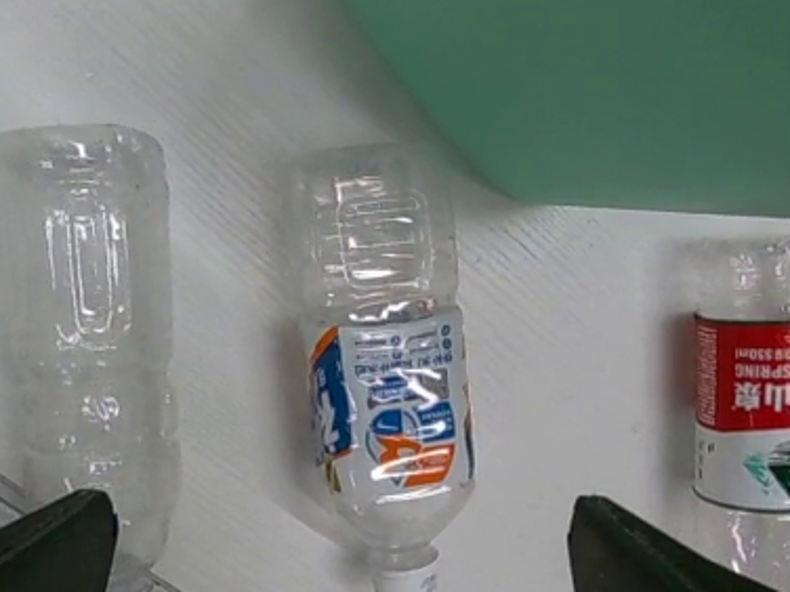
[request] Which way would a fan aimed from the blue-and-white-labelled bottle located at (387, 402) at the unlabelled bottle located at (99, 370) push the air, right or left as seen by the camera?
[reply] left
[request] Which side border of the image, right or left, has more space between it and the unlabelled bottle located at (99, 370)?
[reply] right
